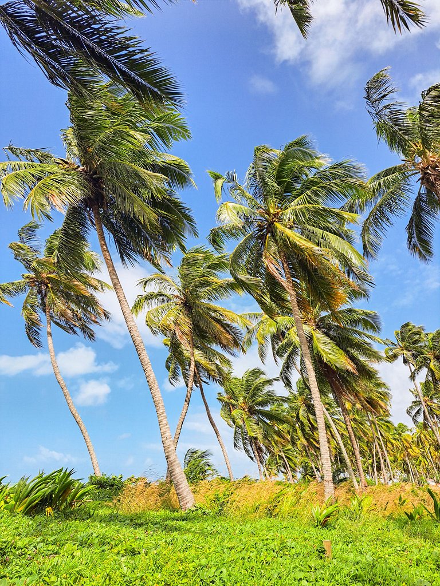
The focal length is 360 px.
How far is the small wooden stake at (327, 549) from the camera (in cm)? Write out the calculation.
Edge pixels: (328, 539), (330, 559)
Actual size ≈ 30.7 cm
Apparent size = √((330 − 328)² + (559 − 539)²) = 20 px
Distance = focal length × actual size ÷ apparent size = 360 × 30.7 ÷ 20 = 552.6 cm
